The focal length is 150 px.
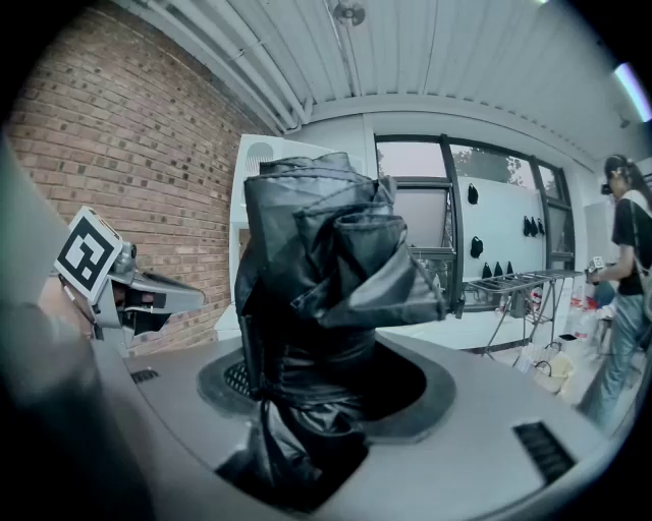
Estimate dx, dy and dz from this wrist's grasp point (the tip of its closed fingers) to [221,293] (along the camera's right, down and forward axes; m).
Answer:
(-0.804, 0.216, 0.925)

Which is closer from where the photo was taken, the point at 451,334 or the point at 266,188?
the point at 266,188

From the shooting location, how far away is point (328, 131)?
4.932 feet

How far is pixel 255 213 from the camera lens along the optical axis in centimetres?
7.0

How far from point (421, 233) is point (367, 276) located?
1.916 m

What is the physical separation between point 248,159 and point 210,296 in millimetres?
994

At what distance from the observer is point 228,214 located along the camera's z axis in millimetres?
1083

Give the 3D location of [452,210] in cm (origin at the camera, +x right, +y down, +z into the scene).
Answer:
(140.1, -54.2, 139.3)

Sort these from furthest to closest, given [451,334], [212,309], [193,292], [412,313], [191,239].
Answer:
[451,334] → [212,309] → [191,239] → [193,292] → [412,313]

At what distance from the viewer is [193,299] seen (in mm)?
159

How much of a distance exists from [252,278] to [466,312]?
6.868 ft

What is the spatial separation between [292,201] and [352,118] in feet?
6.985

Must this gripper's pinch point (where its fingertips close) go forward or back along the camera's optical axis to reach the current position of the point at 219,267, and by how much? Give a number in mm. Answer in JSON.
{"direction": "forward", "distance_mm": 913}

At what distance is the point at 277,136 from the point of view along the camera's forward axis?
1.578 m

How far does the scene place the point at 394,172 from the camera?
161.7 centimetres

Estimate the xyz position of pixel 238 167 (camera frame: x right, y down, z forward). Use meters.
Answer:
(-0.574, -0.595, 0.834)

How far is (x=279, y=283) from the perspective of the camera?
0.232ft

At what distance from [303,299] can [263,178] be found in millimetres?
61

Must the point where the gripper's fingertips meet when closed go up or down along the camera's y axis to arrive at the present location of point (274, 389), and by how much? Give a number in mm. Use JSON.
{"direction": "down", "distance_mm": 21}

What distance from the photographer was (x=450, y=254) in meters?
1.412

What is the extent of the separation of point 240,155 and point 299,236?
116.4 cm

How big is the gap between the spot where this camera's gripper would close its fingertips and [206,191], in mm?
1243

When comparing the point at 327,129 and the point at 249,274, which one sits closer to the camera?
the point at 249,274

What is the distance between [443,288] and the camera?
154.6 centimetres

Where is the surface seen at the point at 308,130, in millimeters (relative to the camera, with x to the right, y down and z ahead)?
(-235, -1586, 1574)

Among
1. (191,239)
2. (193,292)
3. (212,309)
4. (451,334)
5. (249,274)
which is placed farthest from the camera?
(451,334)

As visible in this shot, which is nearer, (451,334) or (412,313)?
(412,313)
